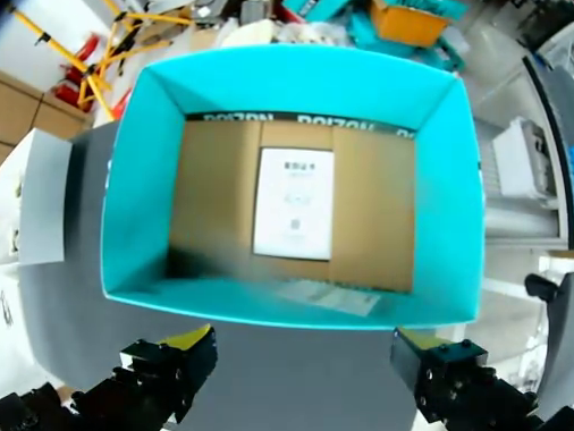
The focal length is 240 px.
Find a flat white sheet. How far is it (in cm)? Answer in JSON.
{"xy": [295, 203], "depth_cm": 34.4}
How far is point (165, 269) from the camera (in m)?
0.326
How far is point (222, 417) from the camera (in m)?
0.349
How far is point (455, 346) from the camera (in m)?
0.076
